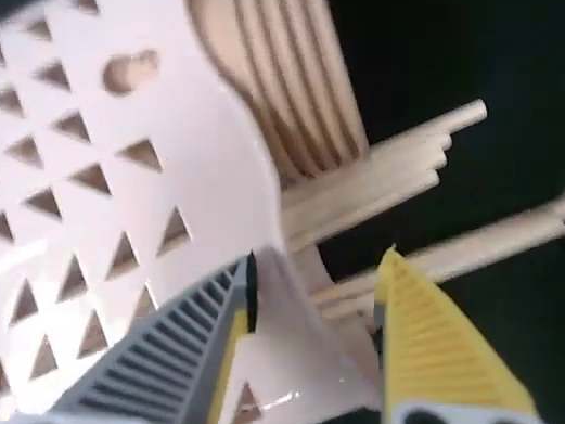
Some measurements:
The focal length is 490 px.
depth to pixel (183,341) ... 9.9 centimetres
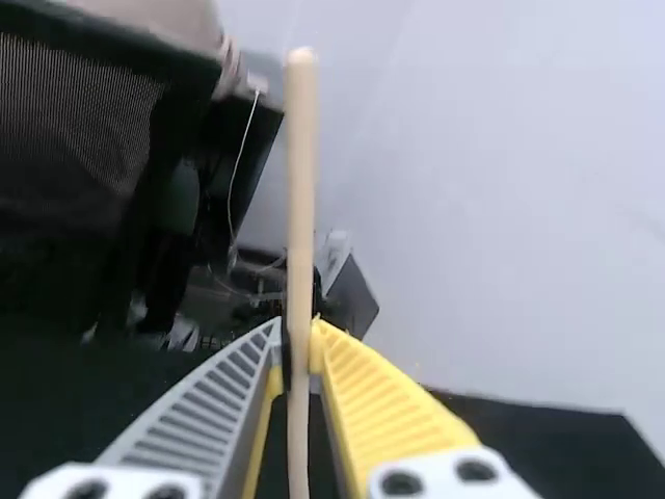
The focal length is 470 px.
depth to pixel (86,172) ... 55.7 centimetres
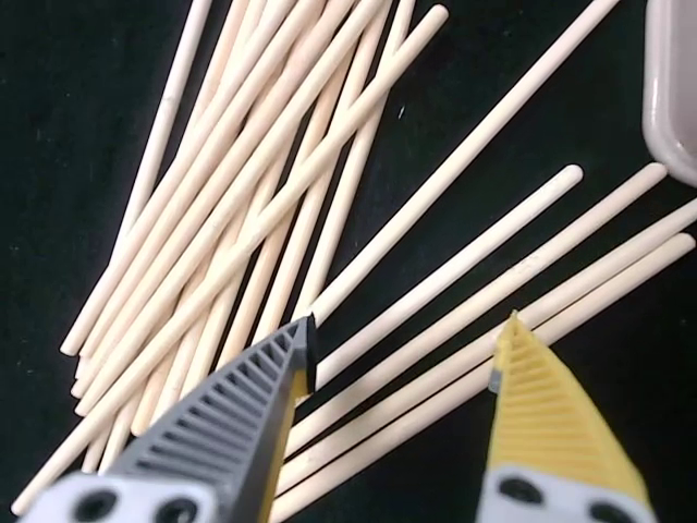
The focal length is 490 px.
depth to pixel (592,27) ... 14.9 centimetres
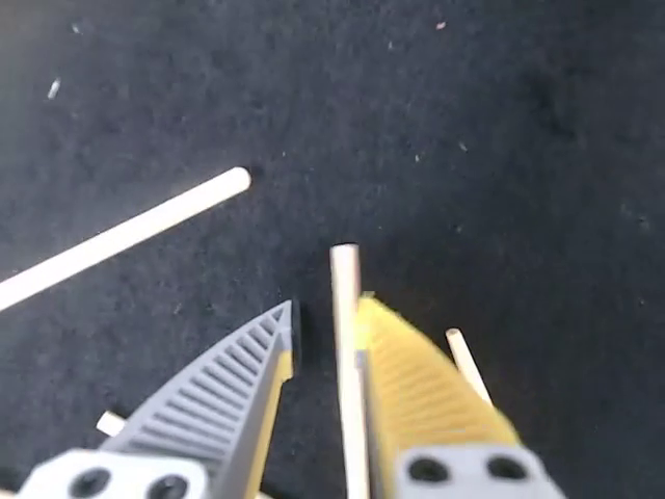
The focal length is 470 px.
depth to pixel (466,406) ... 9.3 centimetres
